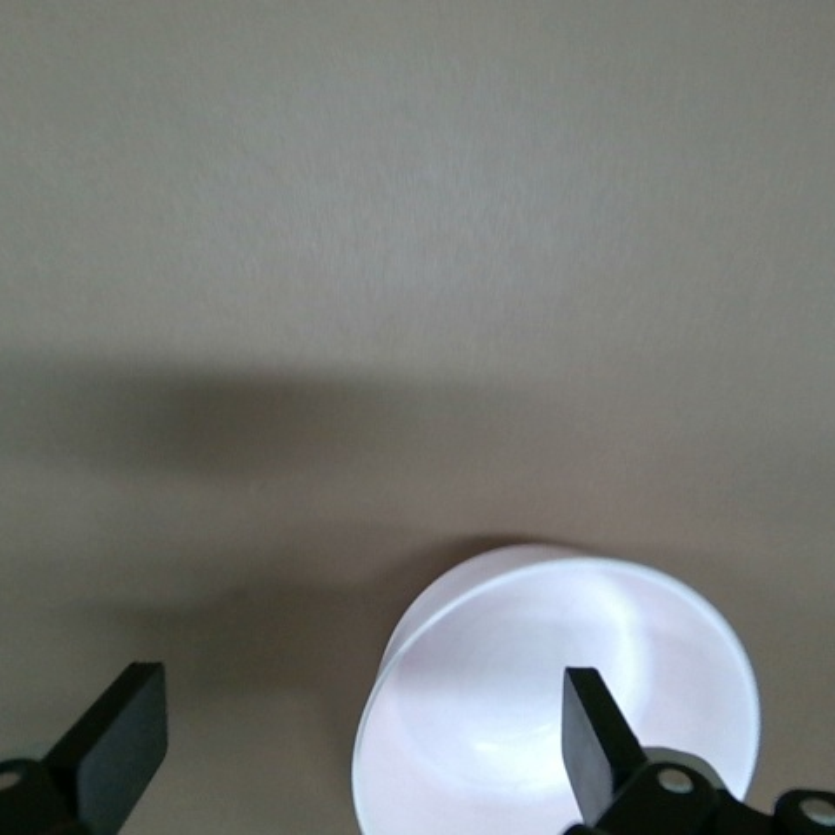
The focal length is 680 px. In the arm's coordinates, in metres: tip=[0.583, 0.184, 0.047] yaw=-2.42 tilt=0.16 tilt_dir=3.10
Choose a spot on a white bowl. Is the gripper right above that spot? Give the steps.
White bowl: pixel (460, 734)
Spot straight below the gripper: (357, 581)
Error right in the picture ≈ 0.033 m
Error up in the picture ≈ -0.057 m
Picture right, in the arm's axes = (cos(yaw), sin(yaw)) = (cos(-2.42), sin(-2.42)) = (-0.751, -0.661)
Picture up, in the arm's axes = (-sin(yaw), cos(yaw)) = (0.661, -0.751)
Move = error right × picture right + error up × picture up = 0.033 × (-0.751, -0.661) + (-0.057) × (0.661, -0.751) = (-0.062, 0.021) m
New position = tip + move = (0.583, 0.184) + (-0.062, 0.021) = (0.521, 0.205) m
Distance to move = √((-0.062)² + 0.021²) = 0.065 m
Lined up (within 0.02 m)? 0.065 ≥ 0.02, so no
